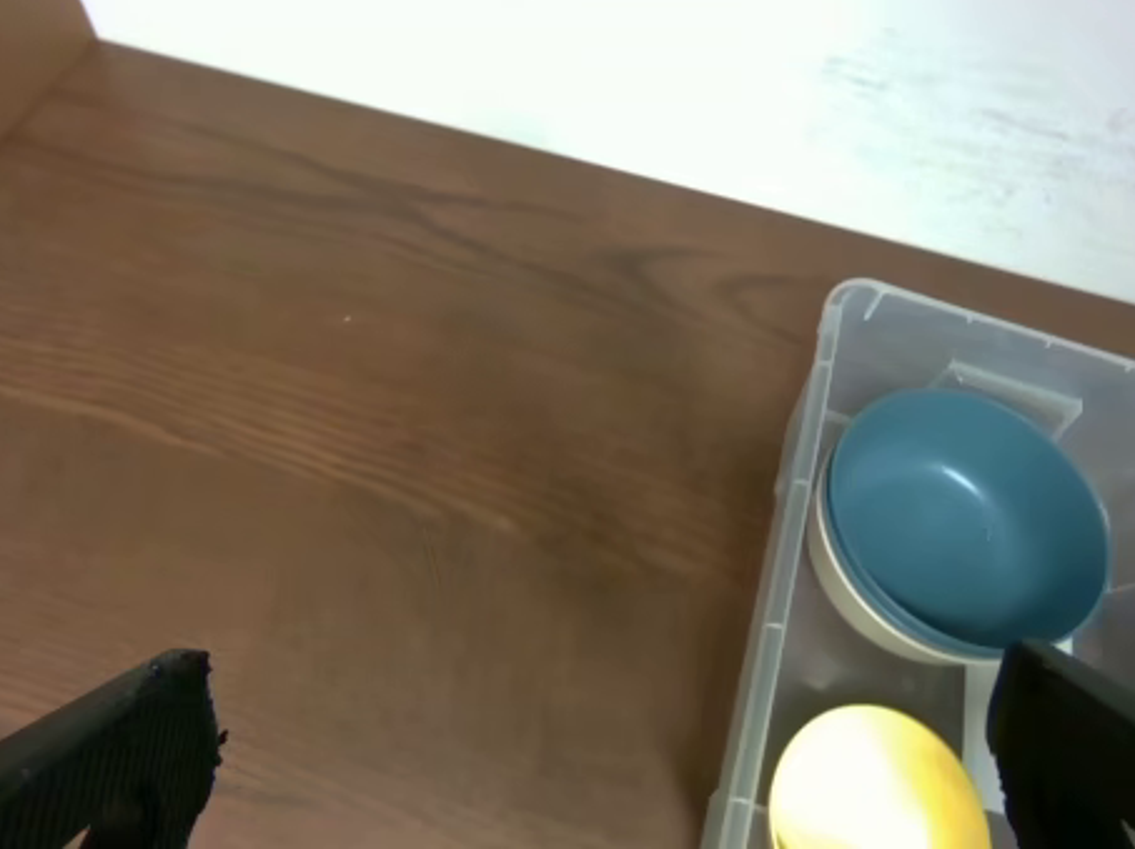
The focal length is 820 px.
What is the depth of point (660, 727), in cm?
49.0
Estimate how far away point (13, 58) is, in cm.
65.0
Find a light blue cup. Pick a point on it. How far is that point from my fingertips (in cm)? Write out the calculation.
Where the fingertips would meet: at (577, 687), depth ≈ 9.5 cm
Light blue cup: at (963, 532), depth ≈ 52.7 cm
Ahead = object depth - fingertip depth = 52.7 - 9.5 = 43.2 cm
Right of the fingertips ≈ 24.7 cm
Down from the fingertips ≈ 5.3 cm
Straight-line distance = √(ahead² + right² + down²) = √(43.2² + 24.7² + 5.3²) = 50.0 cm
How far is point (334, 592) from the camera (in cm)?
50.9
